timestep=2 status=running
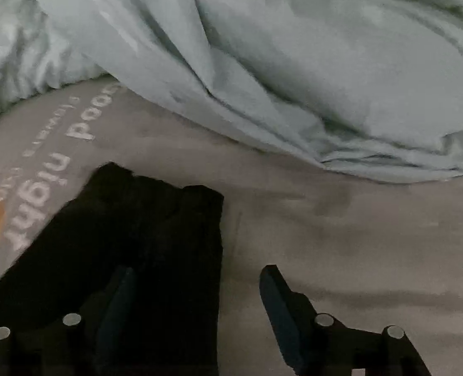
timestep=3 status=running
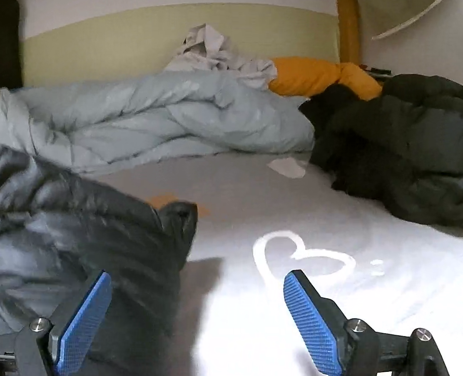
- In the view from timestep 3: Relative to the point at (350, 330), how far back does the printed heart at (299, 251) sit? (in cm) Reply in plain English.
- Depth-wise, the printed heart at (299, 251) exceeds the point at (350, 330) by 25.7 centimetres.
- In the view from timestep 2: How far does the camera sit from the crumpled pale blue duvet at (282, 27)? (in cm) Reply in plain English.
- The crumpled pale blue duvet at (282, 27) appears at a camera distance of 10.5 centimetres.
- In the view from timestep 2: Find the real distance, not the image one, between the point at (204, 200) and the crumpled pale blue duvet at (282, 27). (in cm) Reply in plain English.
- The 3D distance between the point at (204, 200) and the crumpled pale blue duvet at (282, 27) comes to 11.2 centimetres.
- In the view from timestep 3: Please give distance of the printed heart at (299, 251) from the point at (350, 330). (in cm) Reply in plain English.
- The direct distance between the printed heart at (299, 251) and the point at (350, 330) works out to 26.4 centimetres.
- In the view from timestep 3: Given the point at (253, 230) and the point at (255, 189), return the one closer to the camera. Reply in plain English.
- In the depth comparison of the point at (253, 230) and the point at (255, 189), the closer one is the point at (253, 230).
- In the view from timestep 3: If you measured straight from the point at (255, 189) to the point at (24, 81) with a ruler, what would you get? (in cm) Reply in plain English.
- From the point at (255, 189) to the point at (24, 81) it is 108.2 centimetres.
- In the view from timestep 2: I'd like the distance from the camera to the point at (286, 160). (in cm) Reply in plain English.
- The point at (286, 160) appears at a camera distance of 18.5 centimetres.
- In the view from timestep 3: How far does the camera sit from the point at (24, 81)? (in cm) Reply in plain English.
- Looking through the camera, the point at (24, 81) is about 77.3 centimetres away.
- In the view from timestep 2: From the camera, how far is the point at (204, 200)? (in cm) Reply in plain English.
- The distance from the camera to the point at (204, 200) is 16.1 centimetres.
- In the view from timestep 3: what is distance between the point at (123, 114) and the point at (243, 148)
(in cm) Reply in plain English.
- The 3D distance between the point at (123, 114) and the point at (243, 148) comes to 33.6 centimetres.
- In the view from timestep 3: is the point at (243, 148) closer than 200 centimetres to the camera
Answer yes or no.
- Yes
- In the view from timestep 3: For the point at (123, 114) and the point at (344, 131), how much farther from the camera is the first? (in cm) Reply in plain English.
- The additional distance from the camera to the point at (123, 114), beyond the point at (344, 131), is 18.5 centimetres.
